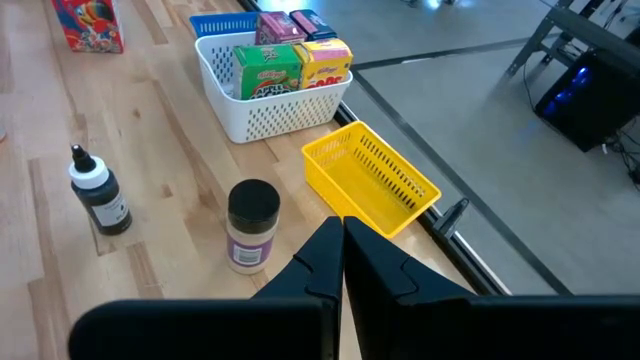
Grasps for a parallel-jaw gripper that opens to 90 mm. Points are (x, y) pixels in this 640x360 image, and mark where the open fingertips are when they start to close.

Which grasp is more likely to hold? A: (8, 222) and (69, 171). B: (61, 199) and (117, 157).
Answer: B

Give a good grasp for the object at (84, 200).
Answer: [[49, 175], [129, 182]]

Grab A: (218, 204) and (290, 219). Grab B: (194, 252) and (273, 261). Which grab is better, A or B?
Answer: A

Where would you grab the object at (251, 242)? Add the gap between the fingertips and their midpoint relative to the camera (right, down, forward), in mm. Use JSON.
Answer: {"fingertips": [[216, 216], [288, 222]], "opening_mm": 65, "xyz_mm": [-59, 35, 300]}

